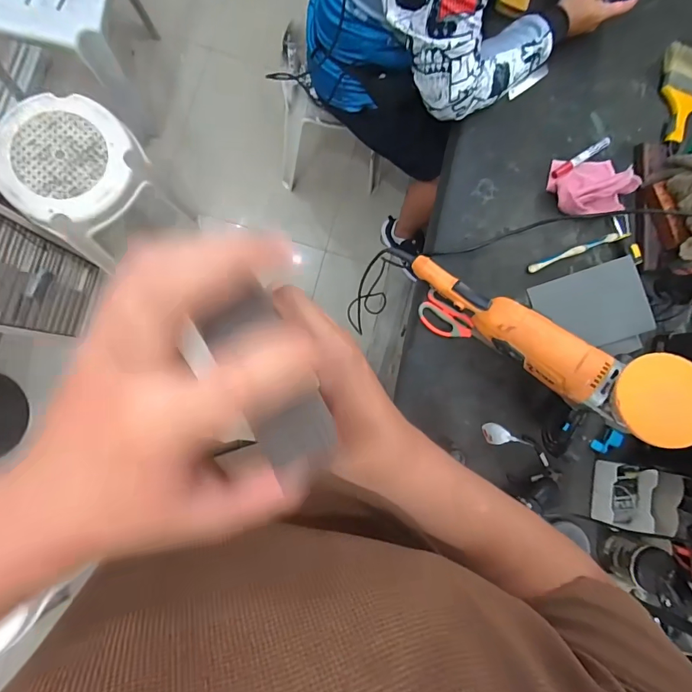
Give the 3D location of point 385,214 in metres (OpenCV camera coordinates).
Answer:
(0.148, -0.488, 1.514)

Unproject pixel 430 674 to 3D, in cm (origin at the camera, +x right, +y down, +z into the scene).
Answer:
(3.9, 15.2, 19.0)

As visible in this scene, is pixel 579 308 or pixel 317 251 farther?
pixel 317 251

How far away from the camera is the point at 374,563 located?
0.851 ft

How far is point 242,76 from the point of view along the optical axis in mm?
1413

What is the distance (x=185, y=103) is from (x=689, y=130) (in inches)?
57.20

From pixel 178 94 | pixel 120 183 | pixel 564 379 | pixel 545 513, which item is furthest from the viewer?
pixel 178 94

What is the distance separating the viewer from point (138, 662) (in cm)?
20.1

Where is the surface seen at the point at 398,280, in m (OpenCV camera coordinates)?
(0.183, -0.226, 1.414)

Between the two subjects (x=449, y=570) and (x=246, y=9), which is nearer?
(x=449, y=570)

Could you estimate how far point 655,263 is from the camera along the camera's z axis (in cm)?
76.9

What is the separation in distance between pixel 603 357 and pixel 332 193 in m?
1.10

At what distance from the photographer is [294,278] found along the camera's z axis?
1.50 m

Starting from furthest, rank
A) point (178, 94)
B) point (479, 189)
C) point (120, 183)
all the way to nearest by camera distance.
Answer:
point (178, 94), point (120, 183), point (479, 189)

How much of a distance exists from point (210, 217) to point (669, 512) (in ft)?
4.93

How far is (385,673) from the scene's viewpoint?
192 millimetres

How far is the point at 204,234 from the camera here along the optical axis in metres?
1.46

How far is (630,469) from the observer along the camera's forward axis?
681 mm

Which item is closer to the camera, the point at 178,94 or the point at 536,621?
the point at 536,621

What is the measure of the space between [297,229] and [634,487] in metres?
1.23

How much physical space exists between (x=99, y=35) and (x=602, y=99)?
1230mm

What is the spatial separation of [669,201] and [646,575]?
2.090ft

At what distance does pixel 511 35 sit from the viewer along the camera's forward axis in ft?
2.35
